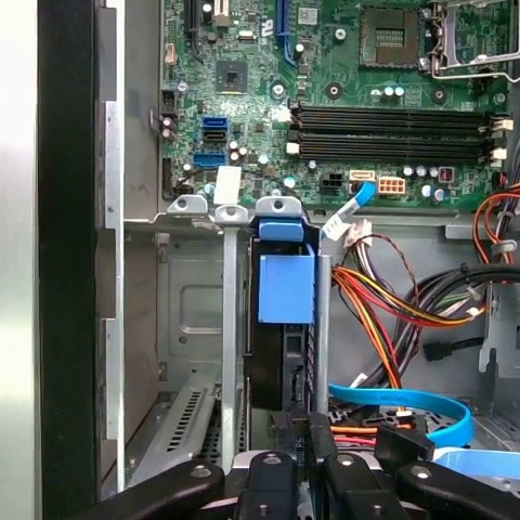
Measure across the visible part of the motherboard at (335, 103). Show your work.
True size ≈ 24.5 cm
Edges: (162, 102), (506, 105)
Size in pixels = √((506 - 162)² + (105 - 102)²) = 344 px
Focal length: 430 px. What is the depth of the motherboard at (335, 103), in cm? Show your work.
Distance from the camera = focal length × true size / size in pixels = 430 × 24.5 / 344 = 30.6 cm
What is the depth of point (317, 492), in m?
0.114
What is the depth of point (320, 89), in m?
0.302
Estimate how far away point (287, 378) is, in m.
0.173
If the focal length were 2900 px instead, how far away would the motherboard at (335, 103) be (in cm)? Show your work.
Distance from the camera = focal length × true size / size in pixels = 2900 × 24.5 / 344 = 206.5 cm
